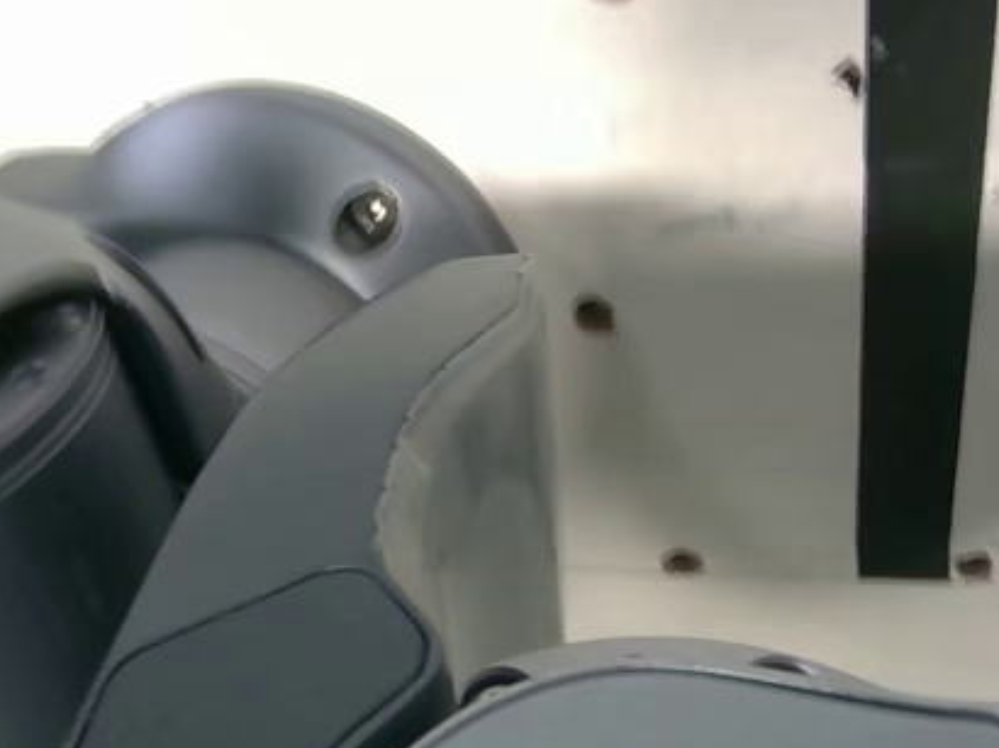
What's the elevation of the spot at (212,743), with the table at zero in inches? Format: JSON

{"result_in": 5.2}

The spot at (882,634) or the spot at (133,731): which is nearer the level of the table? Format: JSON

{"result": "spot at (882,634)"}

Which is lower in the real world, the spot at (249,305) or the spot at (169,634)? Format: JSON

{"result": "spot at (249,305)"}

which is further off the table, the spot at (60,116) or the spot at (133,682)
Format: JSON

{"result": "spot at (133,682)"}

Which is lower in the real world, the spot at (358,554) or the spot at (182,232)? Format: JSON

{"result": "spot at (182,232)"}

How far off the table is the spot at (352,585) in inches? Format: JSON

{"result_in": 4.7}

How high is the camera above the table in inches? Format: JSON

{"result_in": 6.5}

